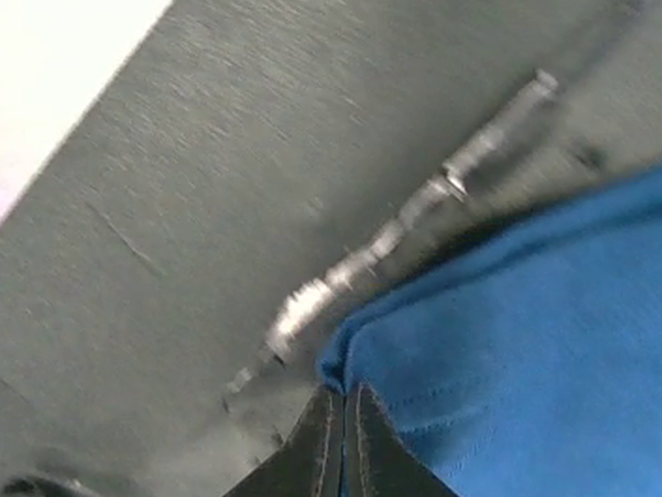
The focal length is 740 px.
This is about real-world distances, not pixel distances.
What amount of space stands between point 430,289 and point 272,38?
54mm

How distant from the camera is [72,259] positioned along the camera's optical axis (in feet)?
0.49

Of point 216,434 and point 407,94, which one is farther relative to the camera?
point 216,434

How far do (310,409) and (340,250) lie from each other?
33 millimetres

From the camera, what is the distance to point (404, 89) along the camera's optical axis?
0.13 meters

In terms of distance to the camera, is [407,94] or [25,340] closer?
[407,94]

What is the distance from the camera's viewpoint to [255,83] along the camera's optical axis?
0.13 m

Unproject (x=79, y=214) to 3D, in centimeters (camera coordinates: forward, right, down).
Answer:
(14.6, -4.9, -0.6)

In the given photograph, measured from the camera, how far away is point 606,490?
152 millimetres

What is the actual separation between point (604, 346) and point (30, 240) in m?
0.12

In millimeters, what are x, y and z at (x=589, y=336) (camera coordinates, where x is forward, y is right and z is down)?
(140, 50, 17)

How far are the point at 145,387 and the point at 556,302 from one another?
87 millimetres

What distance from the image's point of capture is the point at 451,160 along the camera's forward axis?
0.439 ft

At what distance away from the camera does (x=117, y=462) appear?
0.538 feet

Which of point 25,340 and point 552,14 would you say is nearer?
point 552,14

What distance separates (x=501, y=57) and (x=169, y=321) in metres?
0.08

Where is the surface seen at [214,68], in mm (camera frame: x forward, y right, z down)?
(134, -20, -32)

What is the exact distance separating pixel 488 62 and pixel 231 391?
83 mm

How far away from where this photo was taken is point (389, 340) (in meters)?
0.14

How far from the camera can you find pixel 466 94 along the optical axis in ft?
0.43

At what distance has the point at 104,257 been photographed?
0.486 ft
